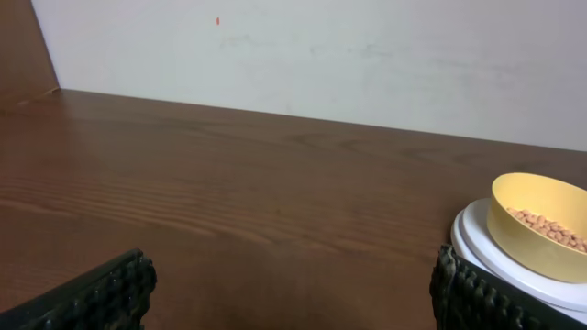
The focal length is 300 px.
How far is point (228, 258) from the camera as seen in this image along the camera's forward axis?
29.5cm

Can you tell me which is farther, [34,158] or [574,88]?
[574,88]

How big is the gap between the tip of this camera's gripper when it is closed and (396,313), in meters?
0.210

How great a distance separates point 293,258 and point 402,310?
0.110 metres

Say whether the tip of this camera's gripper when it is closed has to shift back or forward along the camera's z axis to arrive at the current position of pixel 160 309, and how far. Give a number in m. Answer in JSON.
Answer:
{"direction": "forward", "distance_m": 0.149}

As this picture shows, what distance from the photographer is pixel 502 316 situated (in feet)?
0.224

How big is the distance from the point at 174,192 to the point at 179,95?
0.318m

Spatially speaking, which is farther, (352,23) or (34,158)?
(352,23)

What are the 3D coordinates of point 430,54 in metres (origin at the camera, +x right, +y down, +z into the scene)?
(0.244, -0.201, 0.537)

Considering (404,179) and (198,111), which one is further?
(198,111)

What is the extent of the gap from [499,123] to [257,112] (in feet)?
1.602

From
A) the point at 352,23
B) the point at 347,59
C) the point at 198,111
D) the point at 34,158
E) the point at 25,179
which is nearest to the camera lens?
the point at 25,179

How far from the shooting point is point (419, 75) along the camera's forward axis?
558 mm

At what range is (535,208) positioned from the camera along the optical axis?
12.75 inches

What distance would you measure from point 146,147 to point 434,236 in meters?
0.425

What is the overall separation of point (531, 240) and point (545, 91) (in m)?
0.452

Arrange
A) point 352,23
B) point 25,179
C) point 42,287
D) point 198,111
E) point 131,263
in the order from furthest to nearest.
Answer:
point 198,111, point 352,23, point 25,179, point 42,287, point 131,263

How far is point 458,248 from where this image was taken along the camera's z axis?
0.311 m

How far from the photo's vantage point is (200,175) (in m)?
0.409

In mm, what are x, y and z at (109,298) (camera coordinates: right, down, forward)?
(-49, 35, 77)

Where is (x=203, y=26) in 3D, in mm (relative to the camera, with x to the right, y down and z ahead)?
(-170, -256, 545)

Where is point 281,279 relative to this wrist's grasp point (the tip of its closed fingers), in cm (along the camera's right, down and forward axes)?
(-1.3, 7.3, 18.4)

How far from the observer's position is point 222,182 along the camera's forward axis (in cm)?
39.9

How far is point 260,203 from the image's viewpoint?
0.370 m

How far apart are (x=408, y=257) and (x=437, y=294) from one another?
238mm

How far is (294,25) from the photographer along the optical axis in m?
0.531

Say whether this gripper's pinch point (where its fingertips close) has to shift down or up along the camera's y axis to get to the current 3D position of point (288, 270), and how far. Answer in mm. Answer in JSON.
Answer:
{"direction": "down", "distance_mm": 69}
